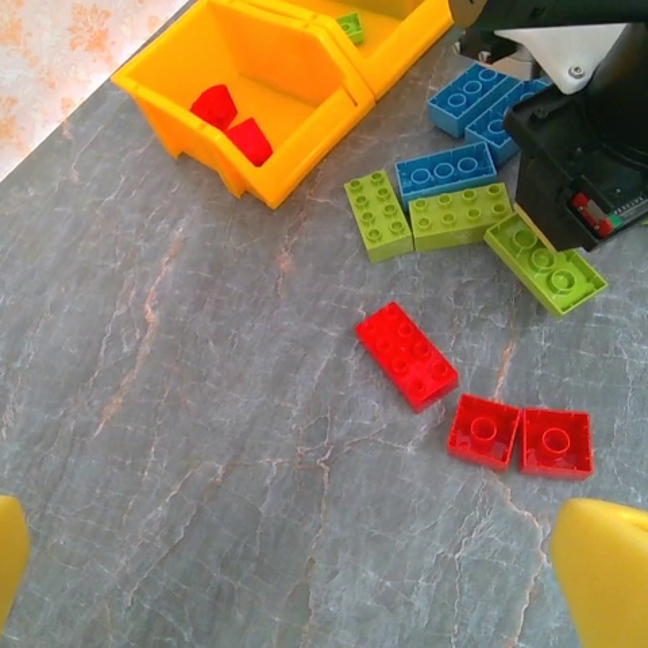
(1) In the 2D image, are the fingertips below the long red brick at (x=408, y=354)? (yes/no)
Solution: yes
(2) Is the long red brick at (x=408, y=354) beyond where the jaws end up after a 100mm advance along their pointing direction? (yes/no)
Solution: yes
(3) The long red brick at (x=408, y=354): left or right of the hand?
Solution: right
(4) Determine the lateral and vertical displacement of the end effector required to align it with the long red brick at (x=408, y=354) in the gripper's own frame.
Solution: 72mm right, then 82mm down
